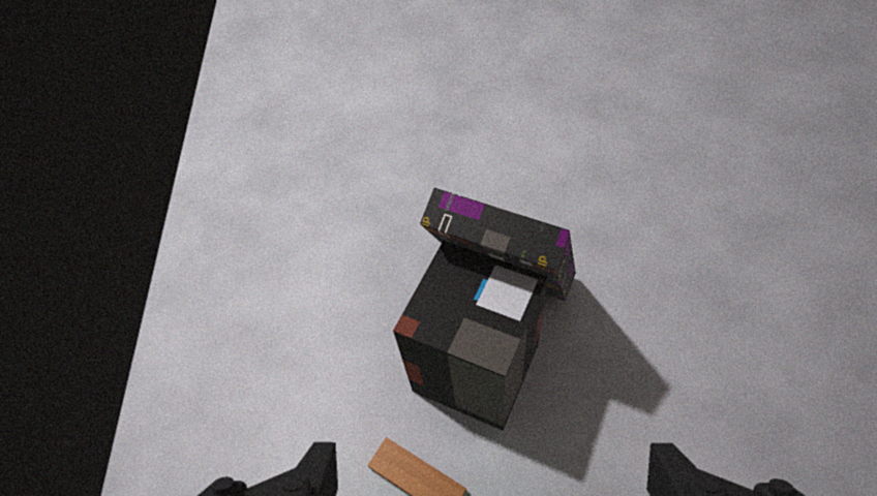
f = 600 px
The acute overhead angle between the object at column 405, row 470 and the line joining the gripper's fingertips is 32 degrees.
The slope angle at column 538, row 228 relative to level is 24 degrees.
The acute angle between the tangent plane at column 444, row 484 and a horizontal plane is 0 degrees.
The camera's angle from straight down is 34 degrees.
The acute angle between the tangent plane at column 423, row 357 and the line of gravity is 0 degrees.
